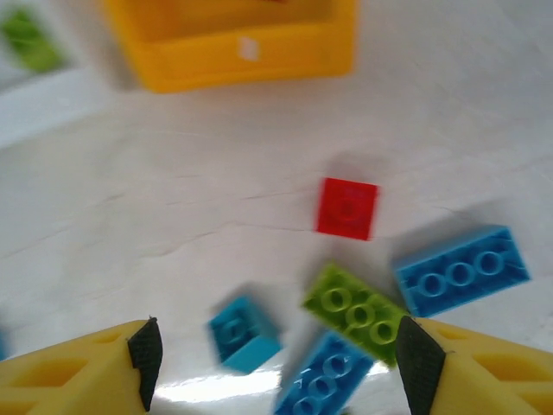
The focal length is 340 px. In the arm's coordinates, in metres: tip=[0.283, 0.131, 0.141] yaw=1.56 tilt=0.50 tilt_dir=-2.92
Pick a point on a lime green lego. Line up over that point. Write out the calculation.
Lime green lego: at (348, 306)
Spot straight below the gripper: (301, 267)
Error right in the picture ≈ 0.027 m
Error up in the picture ≈ -0.020 m
Picture right, in the arm's axes = (cos(yaw), sin(yaw)) = (cos(1.56), sin(1.56)) = (0.011, 1.000)
Picture up, in the arm's axes = (-sin(yaw), cos(yaw)) = (-1.000, 0.011)
Move = error right × picture right + error up × picture up = 0.027 × (0.011, 1.000) + (-0.020) × (-1.000, 0.011) = (0.020, 0.027) m
Target = tip + move = (0.283, 0.131) + (0.020, 0.027) = (0.303, 0.158) m
Distance to move = √(0.020² + 0.027²) = 0.034 m
Lined up before moving (within 0.02 m)? 0.034 ≥ 0.02, so no
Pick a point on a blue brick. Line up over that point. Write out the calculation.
Blue brick: at (479, 264)
Spot straight below the gripper: (301, 267)
Error right in the picture ≈ 0.098 m
Error up in the picture ≈ 0.006 m
Picture right, in the arm's axes = (cos(yaw), sin(yaw)) = (cos(1.56), sin(1.56)) = (0.011, 1.000)
Picture up, in the arm's axes = (-sin(yaw), cos(yaw)) = (-1.000, 0.011)
Move = error right × picture right + error up × picture up = 0.098 × (0.011, 1.000) + 0.006 × (-1.000, 0.011) = (-0.005, 0.098) m
Target = tip + move = (0.283, 0.131) + (-0.005, 0.098) = (0.278, 0.229) m
Distance to move = √((-0.005)² + 0.098²) = 0.098 m
Lined up before moving (within 0.02 m)? 0.098 ≥ 0.02, so no
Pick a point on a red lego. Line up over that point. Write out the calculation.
Red lego: at (346, 207)
Spot straight below the gripper: (301, 267)
Error right in the picture ≈ 0.027 m
Error up in the picture ≈ 0.037 m
Picture right, in the arm's axes = (cos(yaw), sin(yaw)) = (cos(1.56), sin(1.56)) = (0.011, 1.000)
Picture up, in the arm's axes = (-sin(yaw), cos(yaw)) = (-1.000, 0.011)
Move = error right × picture right + error up × picture up = 0.027 × (0.011, 1.000) + 0.037 × (-1.000, 0.011) = (-0.037, 0.027) m
Target = tip + move = (0.283, 0.131) + (-0.037, 0.027) = (0.246, 0.158) m
Distance to move = √((-0.037)² + 0.027²) = 0.046 m
Lined up before moving (within 0.02 m)? 0.046 ≥ 0.02, so no
